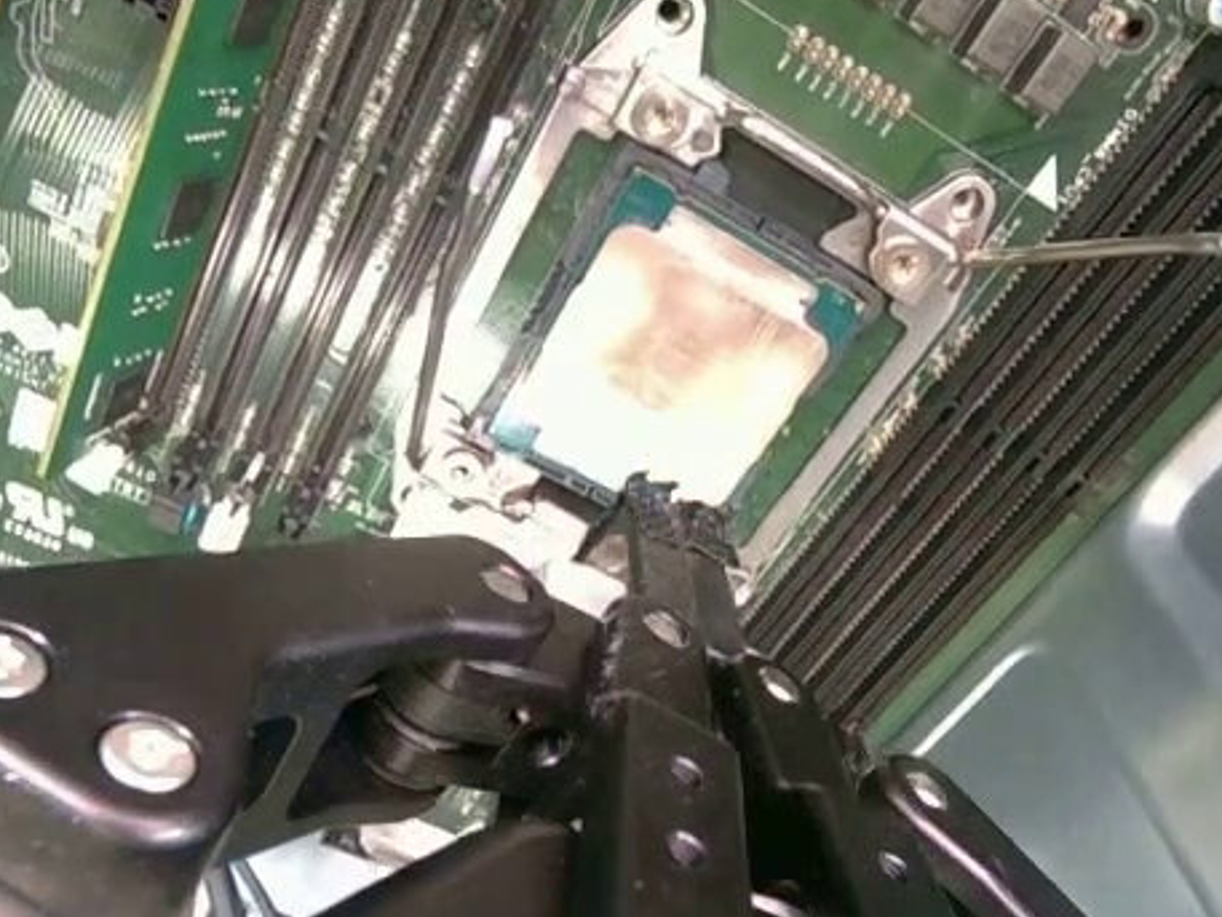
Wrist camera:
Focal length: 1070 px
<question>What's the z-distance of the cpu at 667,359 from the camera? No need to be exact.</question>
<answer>7 in</answer>
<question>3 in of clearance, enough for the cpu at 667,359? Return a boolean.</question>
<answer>true</answer>
